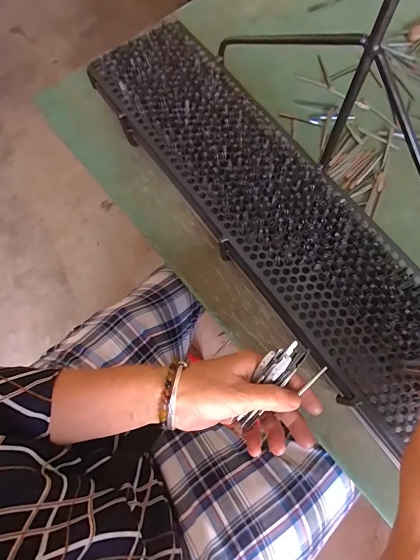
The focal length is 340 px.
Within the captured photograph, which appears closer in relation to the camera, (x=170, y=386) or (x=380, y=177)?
(x=170, y=386)

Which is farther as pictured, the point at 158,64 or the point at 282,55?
the point at 282,55

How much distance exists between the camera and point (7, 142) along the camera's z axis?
1.372m

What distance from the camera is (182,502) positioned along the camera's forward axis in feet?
1.257

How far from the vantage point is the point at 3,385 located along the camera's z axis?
31.2 cm

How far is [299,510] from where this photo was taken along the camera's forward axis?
39.3 centimetres

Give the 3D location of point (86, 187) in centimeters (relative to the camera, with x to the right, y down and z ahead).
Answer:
(-41.7, -32.4, 124.7)

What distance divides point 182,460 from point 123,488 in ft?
0.296

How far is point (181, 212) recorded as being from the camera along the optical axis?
1.550 ft

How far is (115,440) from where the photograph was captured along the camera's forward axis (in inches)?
14.74

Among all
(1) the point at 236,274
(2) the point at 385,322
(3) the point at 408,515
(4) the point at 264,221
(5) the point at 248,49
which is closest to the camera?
(3) the point at 408,515

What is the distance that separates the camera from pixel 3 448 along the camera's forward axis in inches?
10.41

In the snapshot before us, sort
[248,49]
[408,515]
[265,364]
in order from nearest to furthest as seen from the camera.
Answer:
[408,515]
[265,364]
[248,49]

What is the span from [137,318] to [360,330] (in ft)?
1.053

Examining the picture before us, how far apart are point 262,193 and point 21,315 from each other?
105.1 centimetres

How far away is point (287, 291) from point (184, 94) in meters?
0.273

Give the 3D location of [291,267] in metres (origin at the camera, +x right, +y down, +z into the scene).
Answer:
(0.092, -0.013, 0.364)

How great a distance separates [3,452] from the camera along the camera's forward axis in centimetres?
26.3

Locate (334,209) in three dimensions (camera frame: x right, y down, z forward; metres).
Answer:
(0.140, -0.078, 0.367)

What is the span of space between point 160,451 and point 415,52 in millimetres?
694

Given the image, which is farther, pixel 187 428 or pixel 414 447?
pixel 187 428

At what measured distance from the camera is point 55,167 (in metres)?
1.325

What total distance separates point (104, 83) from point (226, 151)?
0.215 m
